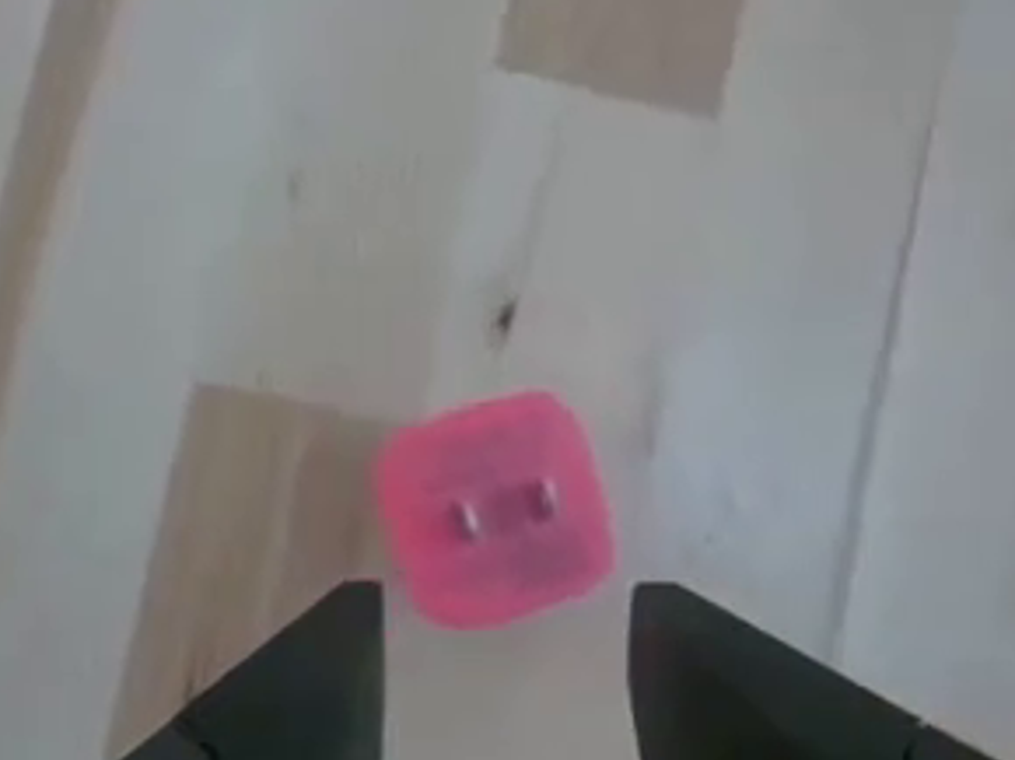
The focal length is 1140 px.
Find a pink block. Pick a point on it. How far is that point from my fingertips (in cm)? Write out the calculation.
Where the fingertips would meet: at (515, 620), depth ≈ 10.9 cm
Pink block: at (488, 478), depth ≈ 18.0 cm
Ahead = object depth - fingertip depth = 18.0 - 10.9 = 7.1 cm
Right of the fingertips ≈ 0.3 cm
Down from the fingertips ≈ -1.0 cm
Distance = sqrt(ahead^2 + right^2 + down^2) = sqrt(7.1^2 + 0.3^2 + (-1.0)^2) = 7.2 cm
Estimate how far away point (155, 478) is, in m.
0.220
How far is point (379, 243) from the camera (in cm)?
22.4
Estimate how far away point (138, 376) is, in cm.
22.1
